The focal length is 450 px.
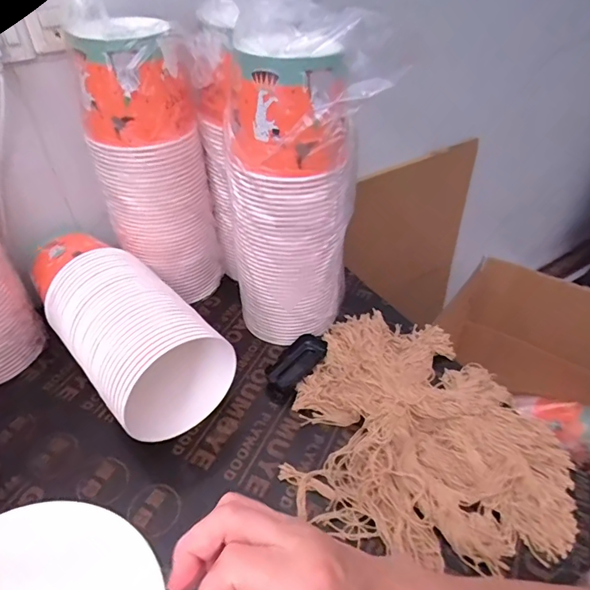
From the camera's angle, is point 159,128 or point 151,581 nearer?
point 151,581

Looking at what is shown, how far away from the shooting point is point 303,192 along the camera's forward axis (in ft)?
1.838

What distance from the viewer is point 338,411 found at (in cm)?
64.0

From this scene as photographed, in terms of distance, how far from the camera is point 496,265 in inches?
43.25

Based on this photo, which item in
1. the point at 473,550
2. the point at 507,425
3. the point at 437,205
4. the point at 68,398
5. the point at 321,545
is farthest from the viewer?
the point at 437,205

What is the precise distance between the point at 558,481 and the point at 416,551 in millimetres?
205

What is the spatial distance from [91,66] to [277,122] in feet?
0.861

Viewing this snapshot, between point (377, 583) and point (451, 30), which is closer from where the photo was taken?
point (377, 583)

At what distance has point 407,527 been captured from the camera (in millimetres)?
519

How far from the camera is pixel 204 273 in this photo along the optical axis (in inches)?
31.82

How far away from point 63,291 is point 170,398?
0.726 feet

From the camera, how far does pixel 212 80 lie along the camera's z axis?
645 mm

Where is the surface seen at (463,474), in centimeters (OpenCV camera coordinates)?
(20.8, 22.2, 55.9)

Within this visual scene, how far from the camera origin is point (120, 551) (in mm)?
275

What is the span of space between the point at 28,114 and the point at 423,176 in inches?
41.00

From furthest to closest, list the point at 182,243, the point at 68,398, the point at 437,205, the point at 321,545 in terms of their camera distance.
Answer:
the point at 437,205, the point at 182,243, the point at 68,398, the point at 321,545

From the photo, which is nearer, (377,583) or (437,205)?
(377,583)

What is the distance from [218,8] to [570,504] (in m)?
0.750

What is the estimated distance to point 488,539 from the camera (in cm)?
51.7

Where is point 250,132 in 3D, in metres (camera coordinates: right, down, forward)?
(-0.054, -0.195, 0.545)

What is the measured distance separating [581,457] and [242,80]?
1215mm

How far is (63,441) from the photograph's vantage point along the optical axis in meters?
0.623

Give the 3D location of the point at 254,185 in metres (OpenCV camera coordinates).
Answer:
(-0.051, -0.139, 0.573)
